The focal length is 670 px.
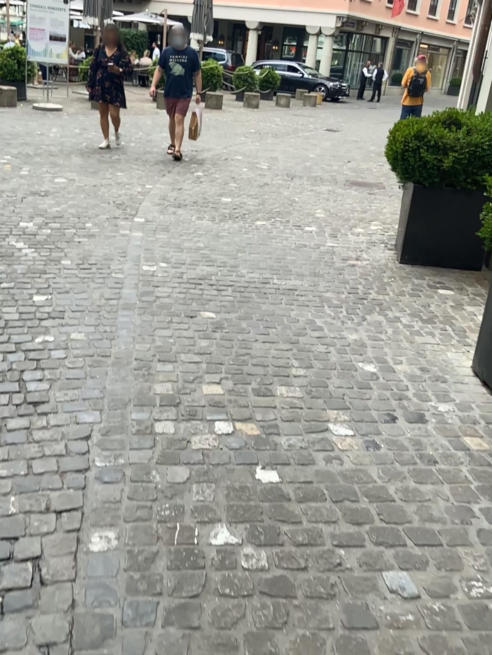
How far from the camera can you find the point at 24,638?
1554 millimetres

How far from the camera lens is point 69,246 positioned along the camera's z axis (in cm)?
472

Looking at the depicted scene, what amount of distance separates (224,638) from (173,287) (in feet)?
8.98

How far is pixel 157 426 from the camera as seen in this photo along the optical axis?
2.55 meters

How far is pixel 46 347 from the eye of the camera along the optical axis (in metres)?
3.13

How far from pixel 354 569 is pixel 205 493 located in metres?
0.53

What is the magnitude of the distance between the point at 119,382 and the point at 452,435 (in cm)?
138

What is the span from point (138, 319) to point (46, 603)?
206 centimetres

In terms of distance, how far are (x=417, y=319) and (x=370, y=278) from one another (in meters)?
0.78

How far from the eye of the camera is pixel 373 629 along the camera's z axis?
168 centimetres

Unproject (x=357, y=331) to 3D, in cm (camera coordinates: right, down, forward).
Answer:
(61, 2, 371)

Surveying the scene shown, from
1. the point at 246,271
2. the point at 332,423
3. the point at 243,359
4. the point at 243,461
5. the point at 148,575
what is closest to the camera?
the point at 148,575

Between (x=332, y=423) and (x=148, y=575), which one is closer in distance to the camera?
(x=148, y=575)

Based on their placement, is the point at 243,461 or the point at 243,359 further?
the point at 243,359

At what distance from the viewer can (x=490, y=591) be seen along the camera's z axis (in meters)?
1.85

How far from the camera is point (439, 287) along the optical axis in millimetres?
4619

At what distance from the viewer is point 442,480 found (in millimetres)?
2366

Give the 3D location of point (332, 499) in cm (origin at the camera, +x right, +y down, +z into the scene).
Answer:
(28, 56, 220)

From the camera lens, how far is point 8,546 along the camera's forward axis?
184cm

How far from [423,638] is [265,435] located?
1.02 metres

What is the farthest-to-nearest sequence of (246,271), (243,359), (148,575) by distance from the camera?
1. (246,271)
2. (243,359)
3. (148,575)

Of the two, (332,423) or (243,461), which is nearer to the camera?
(243,461)

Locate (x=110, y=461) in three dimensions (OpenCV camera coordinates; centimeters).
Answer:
(-46, 46, 230)
